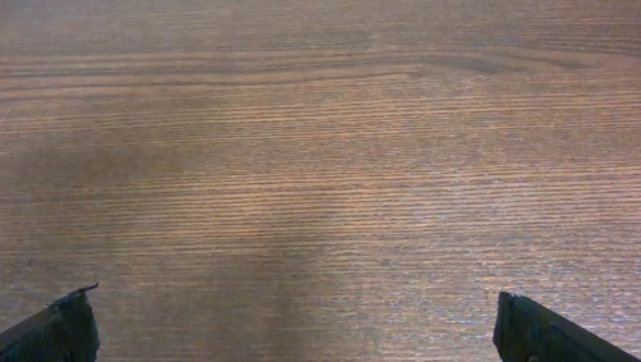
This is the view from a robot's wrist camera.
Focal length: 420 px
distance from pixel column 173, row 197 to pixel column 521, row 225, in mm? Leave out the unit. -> 172
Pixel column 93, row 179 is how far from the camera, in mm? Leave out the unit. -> 214
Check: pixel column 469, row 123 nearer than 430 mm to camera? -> Yes.
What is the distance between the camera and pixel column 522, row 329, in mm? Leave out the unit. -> 89
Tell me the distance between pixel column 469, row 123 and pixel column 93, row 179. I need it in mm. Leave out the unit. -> 206
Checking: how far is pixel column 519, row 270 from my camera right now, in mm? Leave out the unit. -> 193
